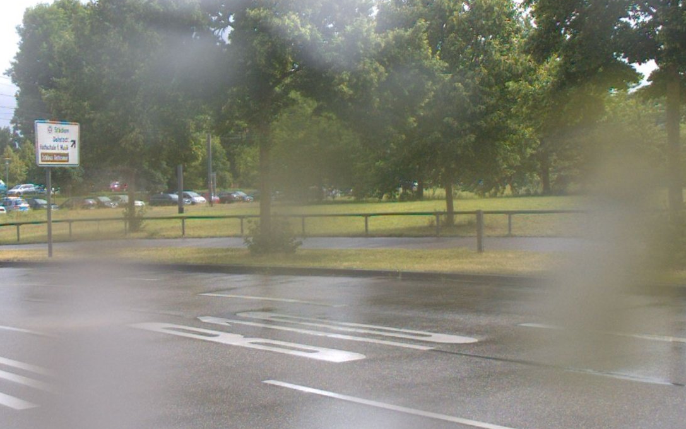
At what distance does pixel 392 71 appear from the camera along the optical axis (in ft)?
81.8

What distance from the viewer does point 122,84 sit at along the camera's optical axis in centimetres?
3452

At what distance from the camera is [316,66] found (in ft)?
78.3

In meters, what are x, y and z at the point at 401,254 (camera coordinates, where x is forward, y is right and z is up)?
(23.57, 1.35, -0.87)

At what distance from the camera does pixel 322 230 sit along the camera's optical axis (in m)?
32.8

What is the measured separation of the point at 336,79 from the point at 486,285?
7054 mm

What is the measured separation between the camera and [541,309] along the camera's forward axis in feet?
43.4

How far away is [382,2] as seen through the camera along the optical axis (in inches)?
1187

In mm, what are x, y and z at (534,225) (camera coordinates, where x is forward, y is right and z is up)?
(30041, 5560, -315)

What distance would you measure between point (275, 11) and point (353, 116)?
318 cm

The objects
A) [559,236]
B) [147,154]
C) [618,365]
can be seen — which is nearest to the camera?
[618,365]

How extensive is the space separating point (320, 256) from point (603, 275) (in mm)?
8482

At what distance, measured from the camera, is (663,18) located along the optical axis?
16.5 m

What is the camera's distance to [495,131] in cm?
2951

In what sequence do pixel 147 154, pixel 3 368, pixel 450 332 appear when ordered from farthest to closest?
pixel 147 154, pixel 450 332, pixel 3 368

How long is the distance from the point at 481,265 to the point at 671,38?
573 cm

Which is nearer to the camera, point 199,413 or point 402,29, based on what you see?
point 199,413

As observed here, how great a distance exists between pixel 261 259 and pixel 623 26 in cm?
915

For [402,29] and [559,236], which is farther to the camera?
[402,29]

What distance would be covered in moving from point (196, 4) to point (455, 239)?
10.1 meters

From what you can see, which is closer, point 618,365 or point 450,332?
point 618,365

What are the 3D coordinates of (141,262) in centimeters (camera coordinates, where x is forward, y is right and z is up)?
(2368, -472, -107)

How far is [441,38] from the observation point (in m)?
30.1
